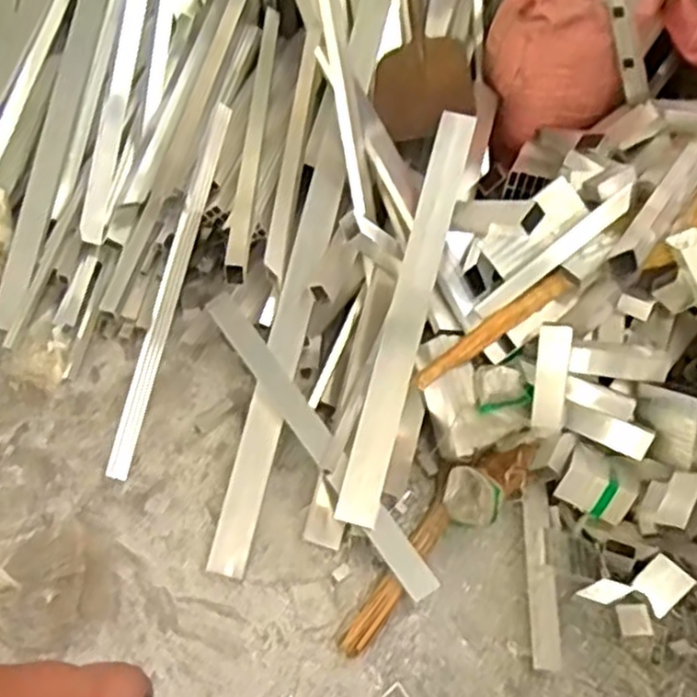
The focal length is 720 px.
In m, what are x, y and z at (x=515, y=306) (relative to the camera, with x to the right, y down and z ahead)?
(0.358, -0.087, 1.612)

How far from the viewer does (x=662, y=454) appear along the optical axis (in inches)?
61.02

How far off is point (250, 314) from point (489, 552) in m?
0.79

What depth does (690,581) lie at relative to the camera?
4.702ft

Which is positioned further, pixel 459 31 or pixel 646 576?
pixel 459 31

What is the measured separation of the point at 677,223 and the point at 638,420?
1.421 ft

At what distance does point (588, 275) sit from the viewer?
1.60 metres

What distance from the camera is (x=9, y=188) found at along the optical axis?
6.618ft

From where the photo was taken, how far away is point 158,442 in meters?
1.72

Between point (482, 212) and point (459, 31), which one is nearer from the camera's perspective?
point (482, 212)

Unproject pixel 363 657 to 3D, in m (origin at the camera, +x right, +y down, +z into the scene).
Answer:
(0.031, 0.617, 1.398)

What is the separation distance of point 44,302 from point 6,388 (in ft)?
0.92

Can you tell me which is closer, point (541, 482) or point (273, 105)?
point (541, 482)

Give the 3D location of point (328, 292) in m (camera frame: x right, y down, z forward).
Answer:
(-0.050, -0.131, 1.745)

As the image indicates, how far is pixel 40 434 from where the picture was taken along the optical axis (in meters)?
1.75

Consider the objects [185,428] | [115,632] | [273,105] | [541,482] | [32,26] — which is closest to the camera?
[115,632]

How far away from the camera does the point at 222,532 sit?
1.53m

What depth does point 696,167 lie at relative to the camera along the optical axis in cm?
169.5

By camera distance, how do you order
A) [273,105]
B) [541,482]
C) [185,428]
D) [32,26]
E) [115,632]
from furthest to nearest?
[32,26], [273,105], [185,428], [541,482], [115,632]

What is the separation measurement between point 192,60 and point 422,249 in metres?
1.01

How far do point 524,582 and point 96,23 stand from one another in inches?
76.54

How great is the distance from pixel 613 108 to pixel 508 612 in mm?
1340

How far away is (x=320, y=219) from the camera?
5.899 ft
